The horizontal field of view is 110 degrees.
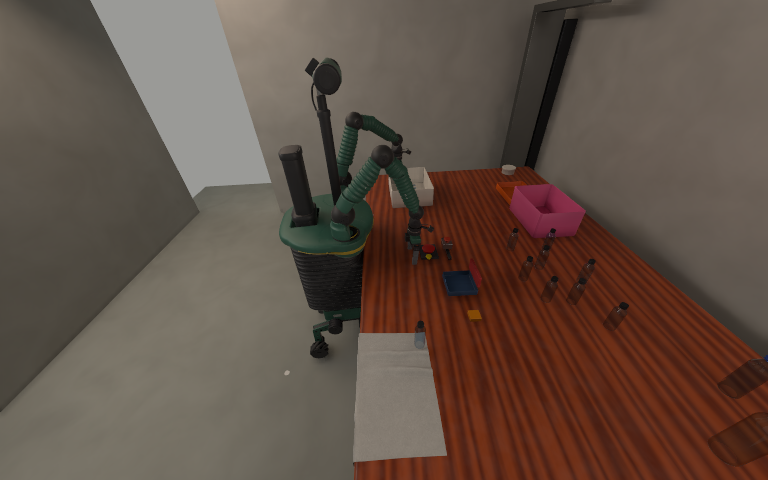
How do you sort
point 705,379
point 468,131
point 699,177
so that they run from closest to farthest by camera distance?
point 705,379, point 699,177, point 468,131

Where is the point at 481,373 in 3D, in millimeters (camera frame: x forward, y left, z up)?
(934, -334, -458)

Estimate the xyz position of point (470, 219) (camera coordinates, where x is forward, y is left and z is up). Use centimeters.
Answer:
(171.0, -54.3, 12.9)

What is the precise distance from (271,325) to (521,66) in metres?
2.984

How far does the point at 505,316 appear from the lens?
1116 millimetres

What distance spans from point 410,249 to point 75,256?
100.69 inches

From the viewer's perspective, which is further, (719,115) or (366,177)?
(719,115)

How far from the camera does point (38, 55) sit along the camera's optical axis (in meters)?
1.913

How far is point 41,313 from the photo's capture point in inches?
72.78

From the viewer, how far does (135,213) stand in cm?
259.6

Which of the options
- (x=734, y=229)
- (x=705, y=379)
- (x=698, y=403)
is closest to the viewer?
(x=698, y=403)

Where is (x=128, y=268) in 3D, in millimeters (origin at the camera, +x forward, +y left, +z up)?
(2493, 2338, -261)

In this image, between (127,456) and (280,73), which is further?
(280,73)

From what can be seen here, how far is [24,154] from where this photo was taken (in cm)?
180.7

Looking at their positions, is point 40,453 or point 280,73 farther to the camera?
point 280,73

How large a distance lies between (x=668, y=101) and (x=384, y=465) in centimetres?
225.0

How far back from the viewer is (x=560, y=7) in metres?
1.843

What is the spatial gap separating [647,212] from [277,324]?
2583mm

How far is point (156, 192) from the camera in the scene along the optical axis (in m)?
2.852

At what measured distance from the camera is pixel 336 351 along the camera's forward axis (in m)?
1.850

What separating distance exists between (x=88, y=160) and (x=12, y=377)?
1583mm

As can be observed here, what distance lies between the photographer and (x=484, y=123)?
286.1cm

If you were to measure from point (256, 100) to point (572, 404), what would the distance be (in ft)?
10.450
